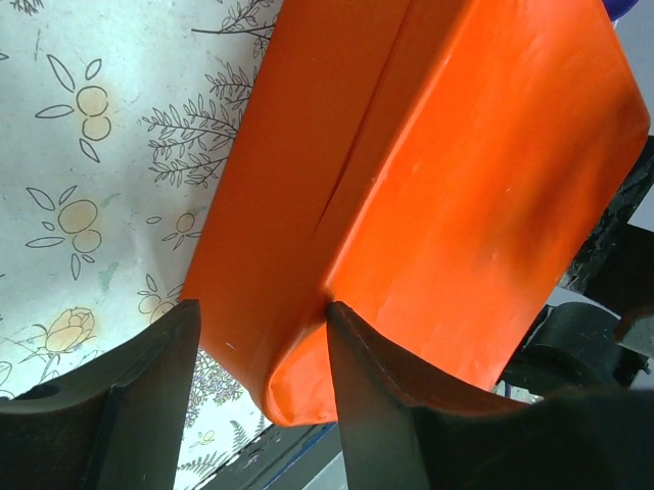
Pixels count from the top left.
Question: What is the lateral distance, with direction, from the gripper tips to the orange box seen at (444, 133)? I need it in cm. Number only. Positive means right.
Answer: 6.0

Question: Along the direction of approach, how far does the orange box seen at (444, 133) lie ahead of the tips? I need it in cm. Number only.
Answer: 4.2

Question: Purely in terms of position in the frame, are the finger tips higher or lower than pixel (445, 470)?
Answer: higher

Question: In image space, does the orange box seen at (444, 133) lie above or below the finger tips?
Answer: above

